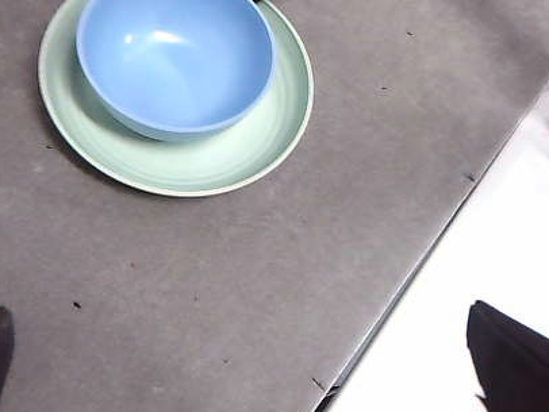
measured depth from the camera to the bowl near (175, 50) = 50 cm
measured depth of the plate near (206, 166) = 45 cm
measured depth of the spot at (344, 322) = 42 cm
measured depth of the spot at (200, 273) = 41 cm
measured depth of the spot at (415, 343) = 43 cm
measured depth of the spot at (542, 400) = 10 cm
